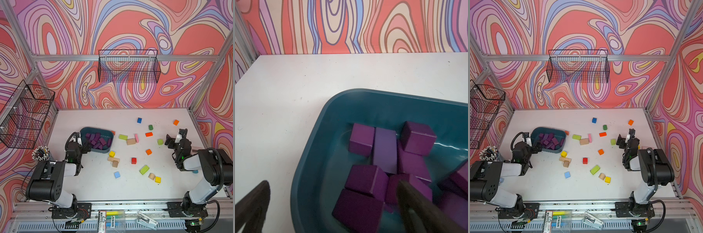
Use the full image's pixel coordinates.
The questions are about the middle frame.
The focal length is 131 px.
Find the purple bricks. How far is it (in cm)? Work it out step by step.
Position in the image: (365, 179)
Edge pixels: (349, 173), (387, 186)
Apparent span = sqrt((387 - 349)**2 + (186 - 173)**2) = 40 px
Physical span ~ 4.4 cm
Depth = focal length * physical span / apparent span = 131 * 4.4 / 40 = 14.4 cm
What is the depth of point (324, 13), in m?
0.36
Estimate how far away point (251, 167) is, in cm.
18.3
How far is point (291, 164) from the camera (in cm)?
18.3
